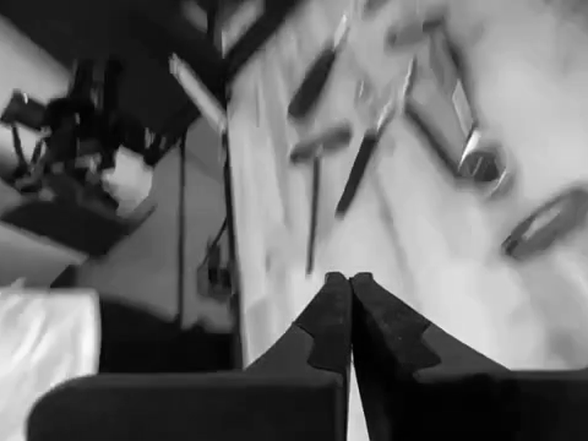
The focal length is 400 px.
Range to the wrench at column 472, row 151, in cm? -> 33.3
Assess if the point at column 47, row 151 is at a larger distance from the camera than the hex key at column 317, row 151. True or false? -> True
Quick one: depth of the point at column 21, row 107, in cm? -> 71.6
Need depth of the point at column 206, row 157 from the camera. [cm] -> 256.8
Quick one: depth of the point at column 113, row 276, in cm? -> 306.8
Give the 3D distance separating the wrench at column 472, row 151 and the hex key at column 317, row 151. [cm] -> 21.7
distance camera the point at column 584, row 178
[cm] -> 27.8
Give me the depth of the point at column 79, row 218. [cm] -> 299.7
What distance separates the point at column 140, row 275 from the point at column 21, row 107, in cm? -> 214.7
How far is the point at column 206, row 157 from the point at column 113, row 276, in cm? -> 126.4
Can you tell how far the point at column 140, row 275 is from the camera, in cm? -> 271.2
